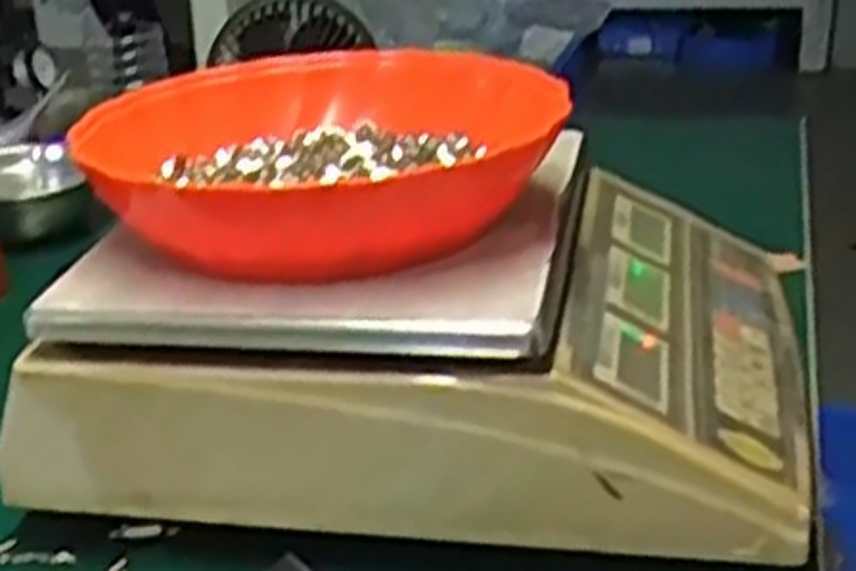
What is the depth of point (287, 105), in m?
0.527
